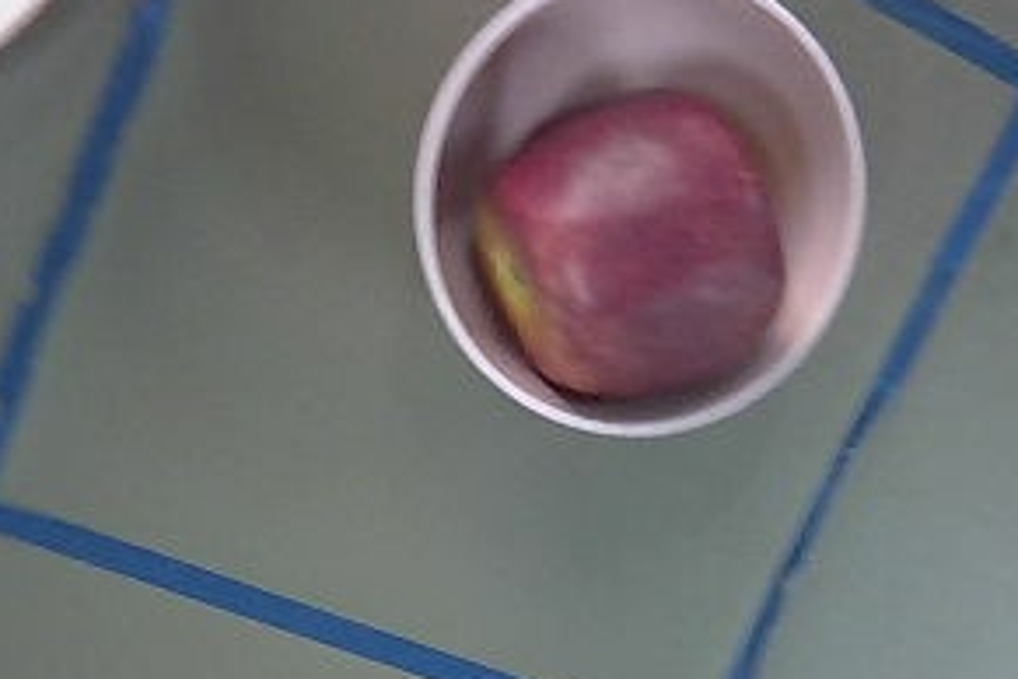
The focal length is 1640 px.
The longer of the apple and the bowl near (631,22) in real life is the bowl.
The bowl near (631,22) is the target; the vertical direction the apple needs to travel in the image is up.
